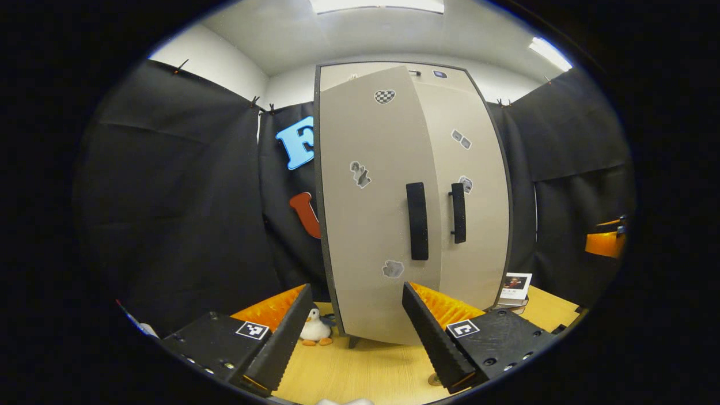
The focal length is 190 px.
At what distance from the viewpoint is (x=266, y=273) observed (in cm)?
90.5

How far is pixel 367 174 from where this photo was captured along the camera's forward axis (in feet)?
1.242

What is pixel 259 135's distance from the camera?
954 mm

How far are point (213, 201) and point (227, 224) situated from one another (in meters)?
0.139

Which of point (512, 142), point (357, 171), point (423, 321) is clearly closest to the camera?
point (423, 321)

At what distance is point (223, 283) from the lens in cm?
58.1

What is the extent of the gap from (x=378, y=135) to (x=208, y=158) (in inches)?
28.91

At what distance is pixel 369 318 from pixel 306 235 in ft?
2.385

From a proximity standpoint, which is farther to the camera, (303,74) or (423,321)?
(303,74)

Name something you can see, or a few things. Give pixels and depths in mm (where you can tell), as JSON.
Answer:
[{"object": "table", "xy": [363, 369]}, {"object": "tall beige cabinet", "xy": [404, 75]}, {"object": "toy penguin", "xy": [316, 329], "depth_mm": 515}]

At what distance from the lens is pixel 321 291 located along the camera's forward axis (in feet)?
3.422

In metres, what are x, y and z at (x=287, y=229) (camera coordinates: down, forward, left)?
(0.172, 1.011, 0.417)

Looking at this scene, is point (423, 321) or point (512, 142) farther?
point (512, 142)

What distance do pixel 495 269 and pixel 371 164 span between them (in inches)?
17.81

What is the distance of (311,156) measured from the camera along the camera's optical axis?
3.282ft

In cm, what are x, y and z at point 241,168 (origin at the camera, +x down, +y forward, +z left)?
(-20.0, 80.4, 60.7)

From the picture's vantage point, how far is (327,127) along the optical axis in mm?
415

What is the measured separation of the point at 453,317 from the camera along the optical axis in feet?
0.256
